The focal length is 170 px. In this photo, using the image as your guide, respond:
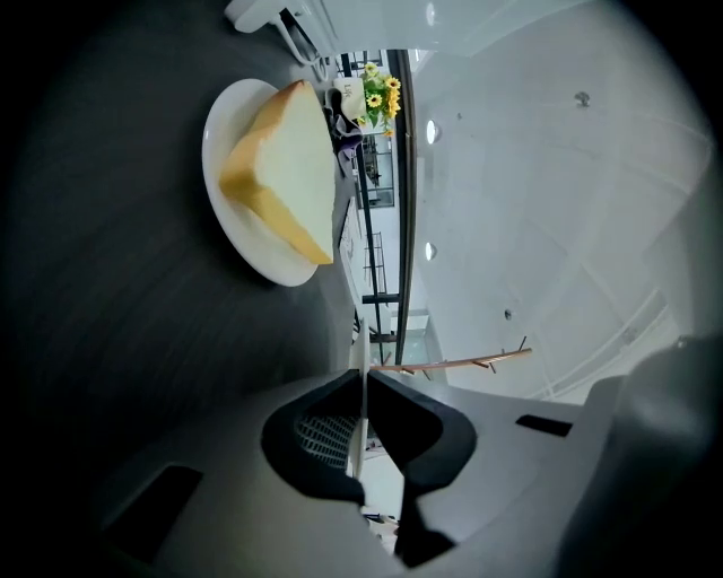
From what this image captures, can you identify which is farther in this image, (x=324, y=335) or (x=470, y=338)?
(x=470, y=338)

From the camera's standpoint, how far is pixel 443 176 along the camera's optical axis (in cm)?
442.9

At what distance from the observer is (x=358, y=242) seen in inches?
20.22

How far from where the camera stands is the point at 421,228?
589.4 cm

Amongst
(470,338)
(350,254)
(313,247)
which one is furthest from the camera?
(470,338)

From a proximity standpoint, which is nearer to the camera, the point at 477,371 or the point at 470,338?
the point at 477,371

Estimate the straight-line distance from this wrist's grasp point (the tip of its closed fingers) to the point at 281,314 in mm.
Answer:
77

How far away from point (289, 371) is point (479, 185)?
4877 millimetres

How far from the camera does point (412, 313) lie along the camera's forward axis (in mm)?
4991

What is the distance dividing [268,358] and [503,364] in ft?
15.253

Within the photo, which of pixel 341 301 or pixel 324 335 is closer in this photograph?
pixel 324 335

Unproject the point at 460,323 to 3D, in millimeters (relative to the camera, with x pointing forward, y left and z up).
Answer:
(3956, -2514, -868)

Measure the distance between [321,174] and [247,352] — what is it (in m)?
0.137

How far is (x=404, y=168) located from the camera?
0.637 metres

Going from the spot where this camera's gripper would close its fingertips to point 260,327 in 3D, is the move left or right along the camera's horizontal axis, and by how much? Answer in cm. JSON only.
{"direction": "left", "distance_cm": 7.0}

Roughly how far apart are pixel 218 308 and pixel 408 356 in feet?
18.460

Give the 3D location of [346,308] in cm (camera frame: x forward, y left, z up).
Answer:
(35.0, 3.1, -4.0)

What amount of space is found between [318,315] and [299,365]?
2.60 inches

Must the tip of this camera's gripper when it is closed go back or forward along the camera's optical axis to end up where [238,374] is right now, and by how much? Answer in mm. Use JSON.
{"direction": "back", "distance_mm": 37}

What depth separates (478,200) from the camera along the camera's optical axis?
11.127 feet

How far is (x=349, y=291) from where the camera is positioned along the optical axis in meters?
0.388

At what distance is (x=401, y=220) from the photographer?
0.811 metres

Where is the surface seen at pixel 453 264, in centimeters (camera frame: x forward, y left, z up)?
(491.4, -286.2, 76.9)

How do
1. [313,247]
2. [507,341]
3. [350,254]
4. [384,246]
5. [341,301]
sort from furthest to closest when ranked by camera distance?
[384,246]
[507,341]
[350,254]
[341,301]
[313,247]

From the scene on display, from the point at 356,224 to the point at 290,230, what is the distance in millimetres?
439

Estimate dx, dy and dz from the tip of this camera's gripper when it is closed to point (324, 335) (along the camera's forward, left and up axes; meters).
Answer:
(0.103, 0.055, -0.006)

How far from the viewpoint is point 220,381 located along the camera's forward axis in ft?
0.199
